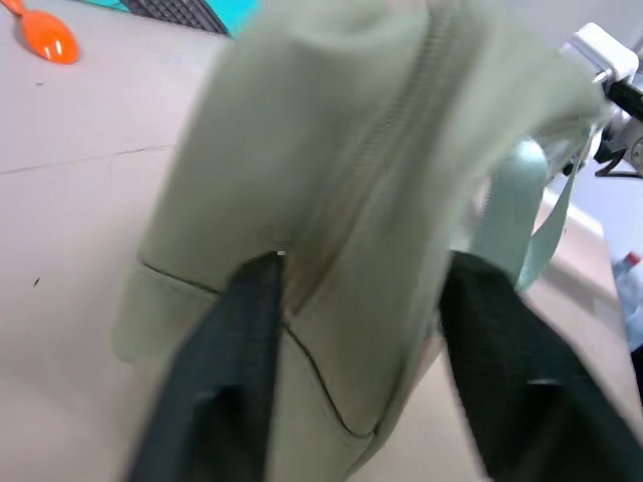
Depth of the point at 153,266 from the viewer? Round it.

12 cm

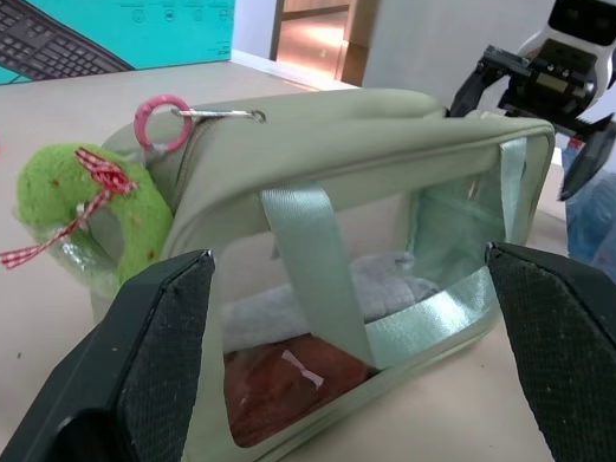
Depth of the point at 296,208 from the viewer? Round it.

16 cm

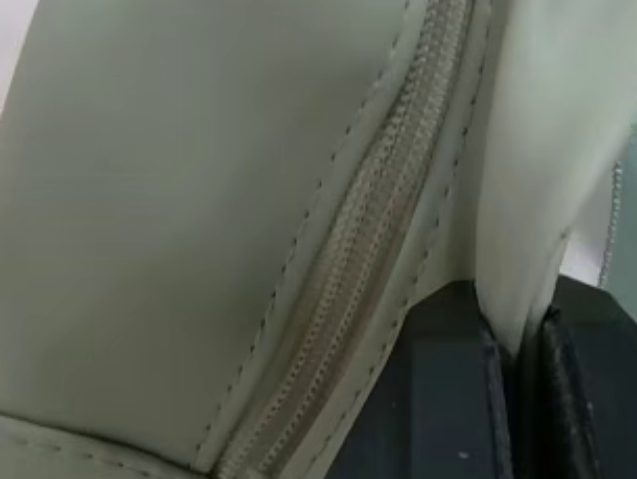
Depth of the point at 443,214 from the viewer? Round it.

10 cm

